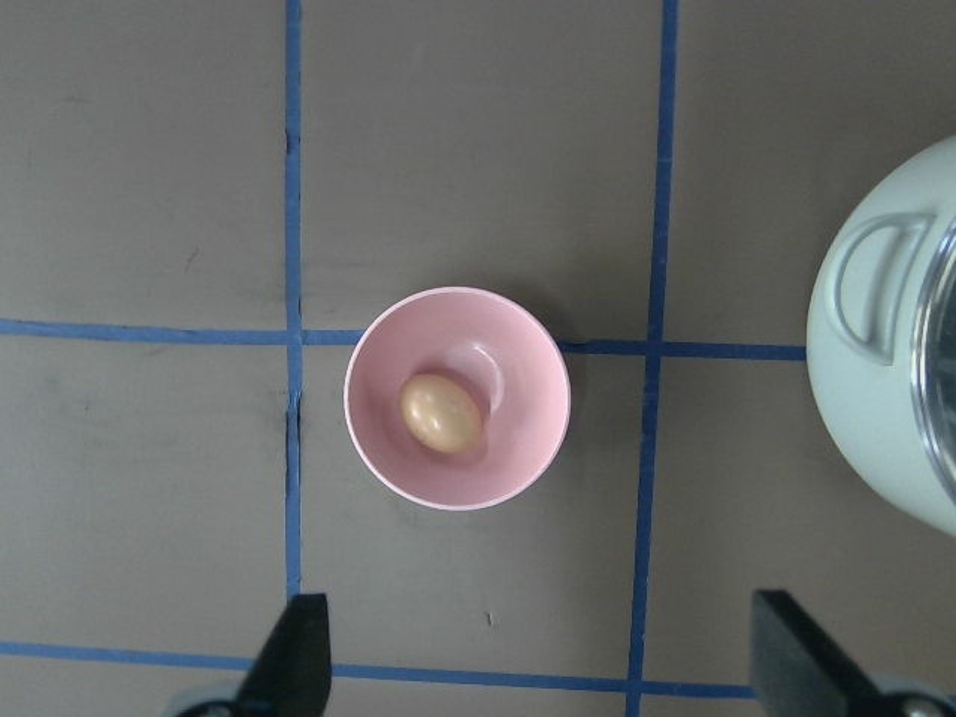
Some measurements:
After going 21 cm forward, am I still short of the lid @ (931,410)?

No.

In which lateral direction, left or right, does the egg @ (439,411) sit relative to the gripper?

left

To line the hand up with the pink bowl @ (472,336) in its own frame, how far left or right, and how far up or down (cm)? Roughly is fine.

left by 2, up by 4

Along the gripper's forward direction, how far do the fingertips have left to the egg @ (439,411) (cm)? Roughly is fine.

27

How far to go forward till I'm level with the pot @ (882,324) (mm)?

172

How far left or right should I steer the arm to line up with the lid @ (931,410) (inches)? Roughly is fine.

right by 8

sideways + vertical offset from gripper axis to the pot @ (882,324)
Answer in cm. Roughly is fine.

right by 18, up by 6

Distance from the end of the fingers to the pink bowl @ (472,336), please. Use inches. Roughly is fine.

12

